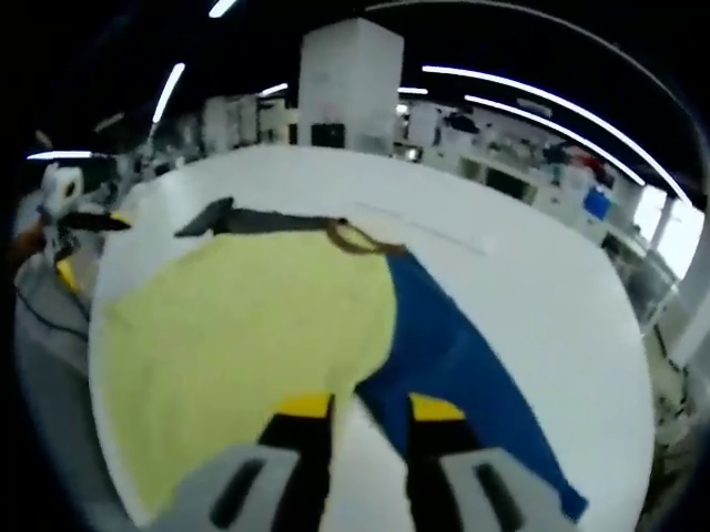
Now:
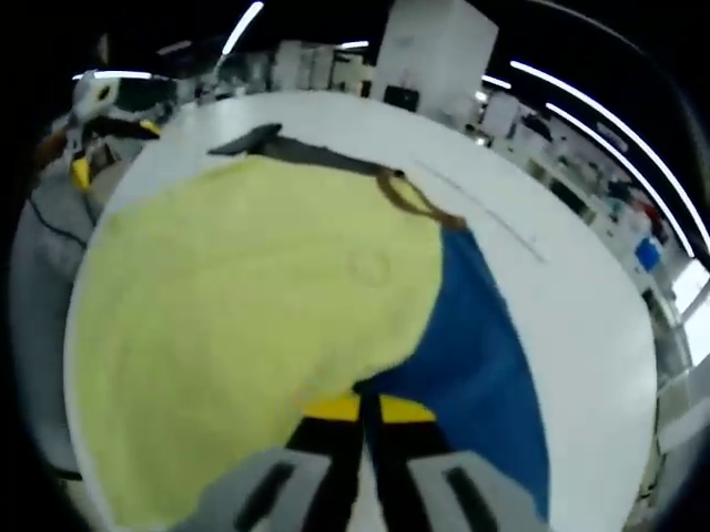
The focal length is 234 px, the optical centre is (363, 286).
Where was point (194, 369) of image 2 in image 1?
[234, 411]
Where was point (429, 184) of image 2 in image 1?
[370, 221]
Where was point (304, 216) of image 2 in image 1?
[279, 280]
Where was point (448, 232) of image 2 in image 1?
[393, 260]
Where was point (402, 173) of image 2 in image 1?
[345, 220]
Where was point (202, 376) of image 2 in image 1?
[242, 414]
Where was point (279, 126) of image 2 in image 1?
[231, 200]
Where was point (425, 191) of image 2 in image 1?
[367, 229]
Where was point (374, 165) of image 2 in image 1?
[321, 219]
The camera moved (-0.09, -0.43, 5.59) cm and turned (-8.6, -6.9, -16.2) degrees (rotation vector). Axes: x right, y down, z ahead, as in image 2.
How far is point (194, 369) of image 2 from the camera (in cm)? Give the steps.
In image 1: (234, 411)
Lens distortion: too large to triangulate
Depth ~ 10.1 cm
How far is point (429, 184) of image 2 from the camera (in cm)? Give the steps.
In image 1: (370, 221)
Lens distortion: too large to triangulate
Depth ~ 31.3 cm
